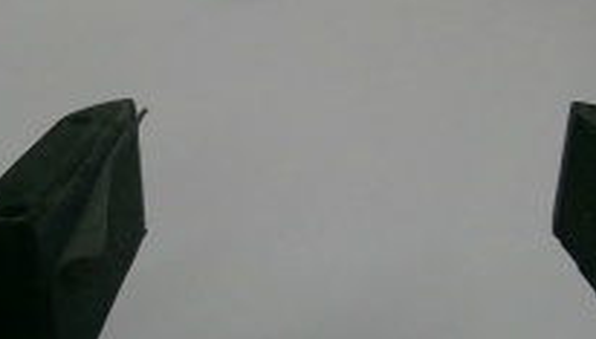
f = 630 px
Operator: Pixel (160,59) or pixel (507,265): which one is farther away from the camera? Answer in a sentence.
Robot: I think pixel (160,59).
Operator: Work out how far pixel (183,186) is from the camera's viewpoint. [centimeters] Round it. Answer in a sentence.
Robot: That's 22 cm.
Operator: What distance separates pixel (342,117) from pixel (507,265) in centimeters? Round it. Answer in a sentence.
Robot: It's about 9 cm.
